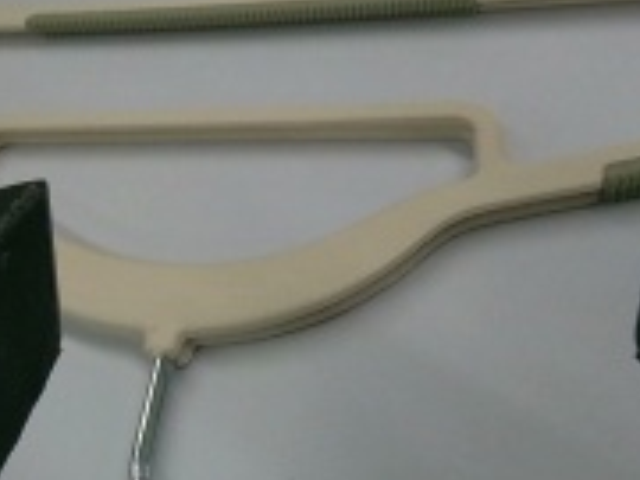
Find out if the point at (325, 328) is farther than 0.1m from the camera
Yes.
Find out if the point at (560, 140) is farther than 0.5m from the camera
No.
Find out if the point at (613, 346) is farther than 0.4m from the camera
No.
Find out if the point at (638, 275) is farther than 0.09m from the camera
Yes.
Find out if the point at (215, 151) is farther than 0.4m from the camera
No.
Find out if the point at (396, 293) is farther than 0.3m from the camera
No.
